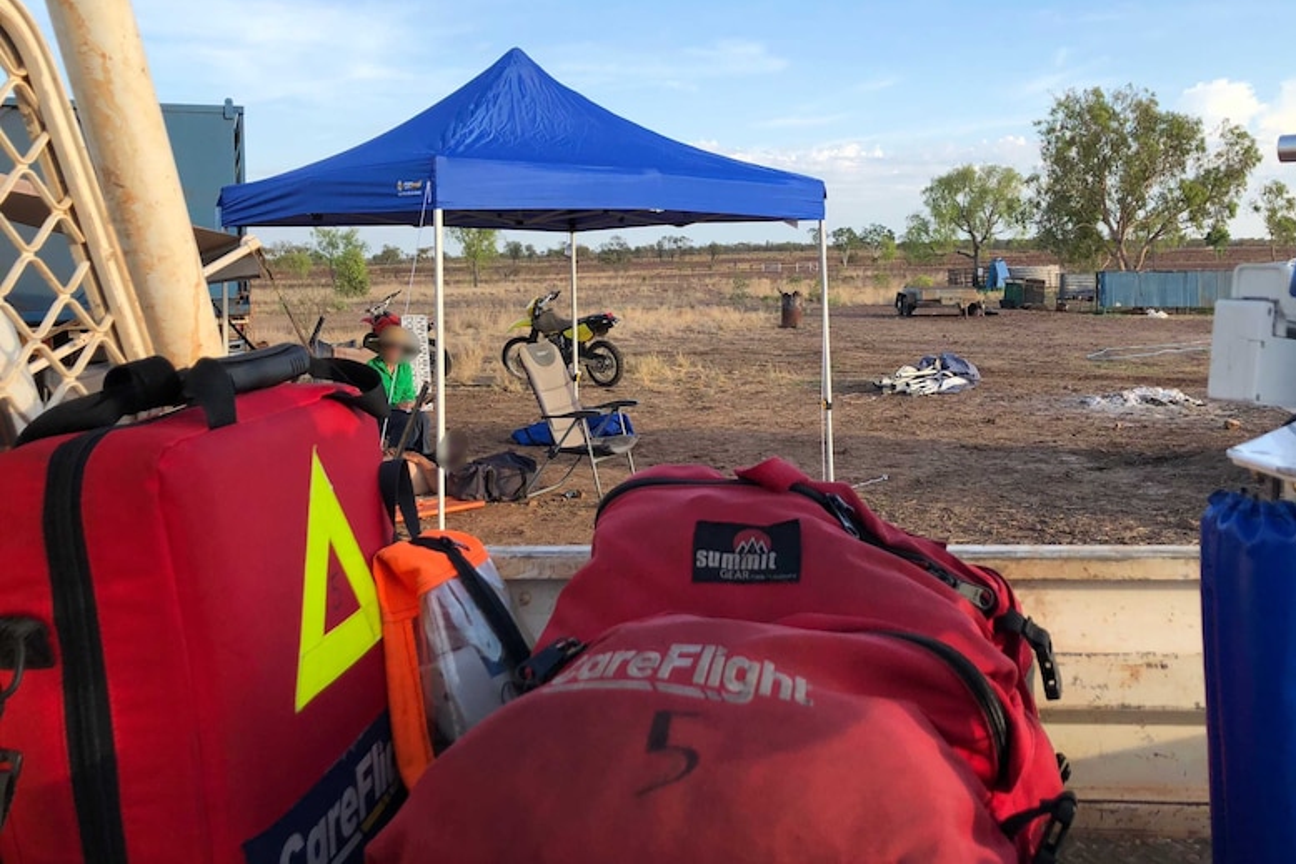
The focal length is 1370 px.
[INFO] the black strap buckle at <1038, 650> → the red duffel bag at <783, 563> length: 24 cm
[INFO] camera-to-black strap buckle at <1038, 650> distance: 112 cm
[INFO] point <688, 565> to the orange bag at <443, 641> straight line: 22 cm
